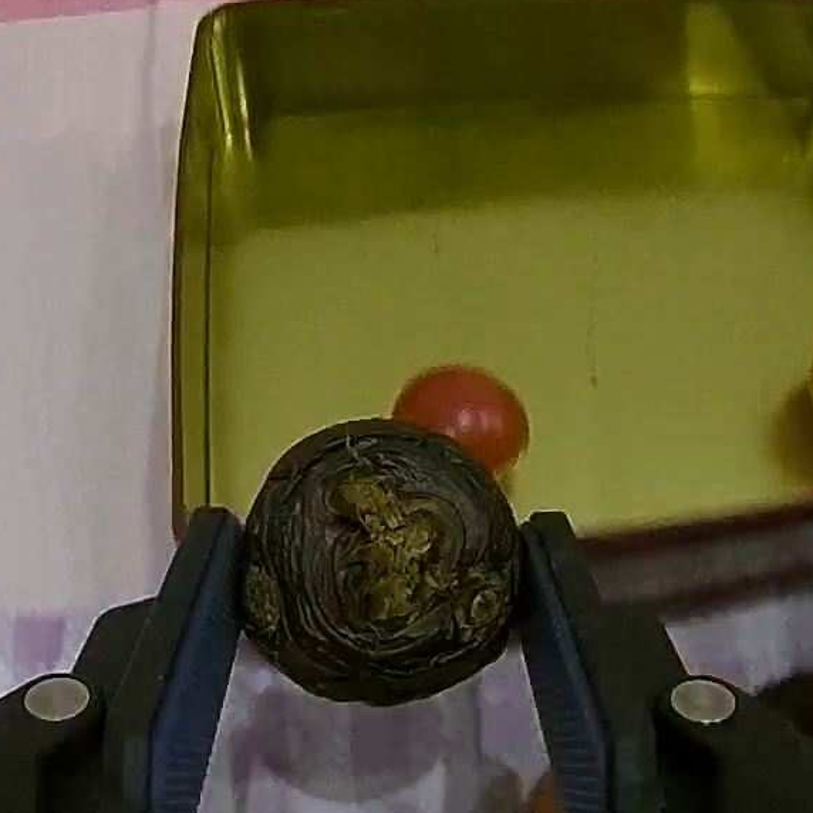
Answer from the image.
Q1. If the hand sits mid-frame, which side of it, right or left, has more room to spare because of the gold tray seen at (620, 199)?
A1. left

Q2. Subtracting the camera distance of the dark wrinkled fruit seen at (383, 546) from that of the red tomato seen at (461, 405), is the result positive or negative?
A2. positive

Q3. If a photographer sorted just the dark wrinkled fruit seen at (383, 546) and the red tomato seen at (461, 405) into near and far layers, would the dark wrinkled fruit seen at (383, 546) go in the background or the foreground?
A3. the foreground

